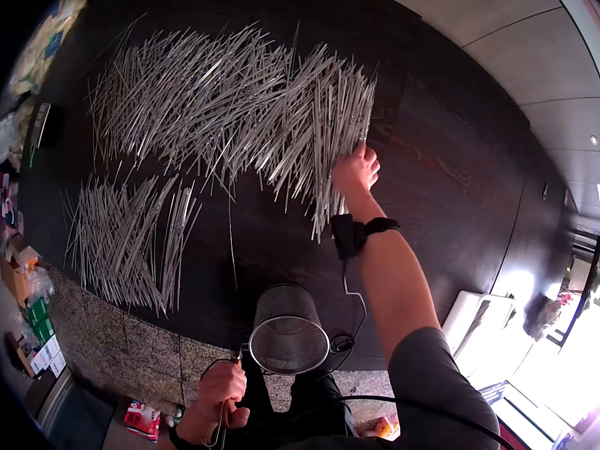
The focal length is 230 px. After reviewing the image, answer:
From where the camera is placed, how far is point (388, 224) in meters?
0.347

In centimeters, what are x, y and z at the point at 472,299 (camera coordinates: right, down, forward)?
(54.9, 24.3, 56.0)

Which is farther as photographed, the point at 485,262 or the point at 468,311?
the point at 485,262

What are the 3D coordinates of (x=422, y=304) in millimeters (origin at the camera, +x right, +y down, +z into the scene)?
(157, 104, 255)

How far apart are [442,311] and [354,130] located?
2.201 ft

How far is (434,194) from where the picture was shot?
55.5 centimetres

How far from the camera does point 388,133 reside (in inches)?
20.22

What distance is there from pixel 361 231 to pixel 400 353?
191mm

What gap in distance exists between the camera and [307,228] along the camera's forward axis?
0.519 metres

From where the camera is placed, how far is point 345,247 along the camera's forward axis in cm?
34.1

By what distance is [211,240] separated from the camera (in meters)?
0.500

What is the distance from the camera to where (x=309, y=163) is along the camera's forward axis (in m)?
0.497

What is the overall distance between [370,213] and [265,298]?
0.999 feet

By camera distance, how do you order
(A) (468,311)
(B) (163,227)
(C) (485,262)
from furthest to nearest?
(C) (485,262)
(A) (468,311)
(B) (163,227)

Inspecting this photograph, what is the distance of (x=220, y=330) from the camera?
21.85 inches

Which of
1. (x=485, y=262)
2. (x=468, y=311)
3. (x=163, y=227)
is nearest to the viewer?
(x=163, y=227)

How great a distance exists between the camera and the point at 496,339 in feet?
1.935

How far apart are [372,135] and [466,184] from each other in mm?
349

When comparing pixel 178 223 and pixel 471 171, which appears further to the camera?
pixel 471 171

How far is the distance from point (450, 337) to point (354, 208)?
59.5 centimetres

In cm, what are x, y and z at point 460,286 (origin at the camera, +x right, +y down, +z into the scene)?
(55.1, 21.9, 63.8)

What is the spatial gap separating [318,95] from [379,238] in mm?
351
